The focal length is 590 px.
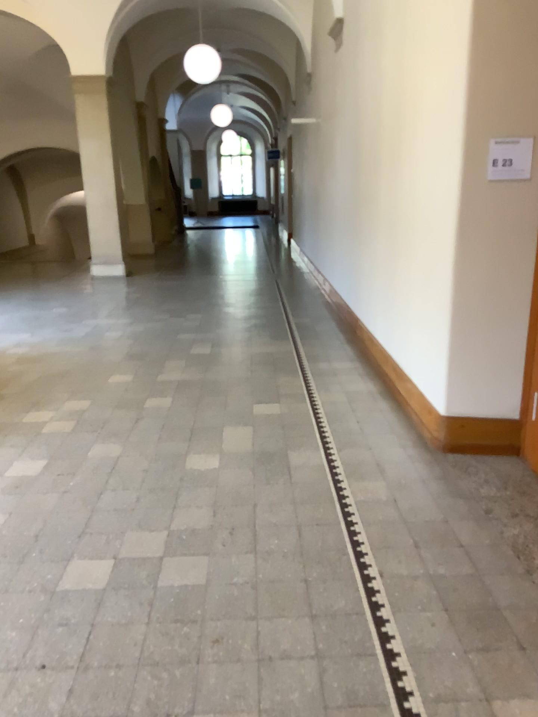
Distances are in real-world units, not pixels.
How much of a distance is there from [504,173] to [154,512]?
2.48 meters

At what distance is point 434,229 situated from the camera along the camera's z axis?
11.3 ft

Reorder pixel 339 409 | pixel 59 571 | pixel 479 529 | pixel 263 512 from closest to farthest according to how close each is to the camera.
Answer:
pixel 59 571
pixel 479 529
pixel 263 512
pixel 339 409

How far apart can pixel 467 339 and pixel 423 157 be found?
122 cm

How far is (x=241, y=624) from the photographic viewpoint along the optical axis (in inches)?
84.3

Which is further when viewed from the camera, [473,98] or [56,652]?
[473,98]

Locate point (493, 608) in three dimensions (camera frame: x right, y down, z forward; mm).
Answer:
(840, 959, 2203)

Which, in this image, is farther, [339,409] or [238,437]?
[339,409]

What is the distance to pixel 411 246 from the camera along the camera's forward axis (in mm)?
3982

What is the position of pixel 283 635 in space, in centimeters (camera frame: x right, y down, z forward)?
(5, 101, 208)

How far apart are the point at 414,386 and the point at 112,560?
2331 mm

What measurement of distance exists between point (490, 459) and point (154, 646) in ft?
7.08

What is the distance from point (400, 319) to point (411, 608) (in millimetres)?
2449

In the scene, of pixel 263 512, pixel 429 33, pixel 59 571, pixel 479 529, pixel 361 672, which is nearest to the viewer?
pixel 361 672

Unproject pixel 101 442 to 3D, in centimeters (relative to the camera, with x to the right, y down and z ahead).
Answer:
(-104, 57, 368)

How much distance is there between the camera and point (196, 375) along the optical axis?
16.1 ft

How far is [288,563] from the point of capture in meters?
2.49

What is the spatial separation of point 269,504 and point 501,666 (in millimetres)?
1302

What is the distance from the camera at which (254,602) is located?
7.40ft

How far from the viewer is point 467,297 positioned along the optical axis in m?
3.27

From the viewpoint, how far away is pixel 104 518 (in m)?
2.84

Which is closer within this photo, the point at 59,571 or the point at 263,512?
the point at 59,571

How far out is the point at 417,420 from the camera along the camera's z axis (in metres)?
3.81
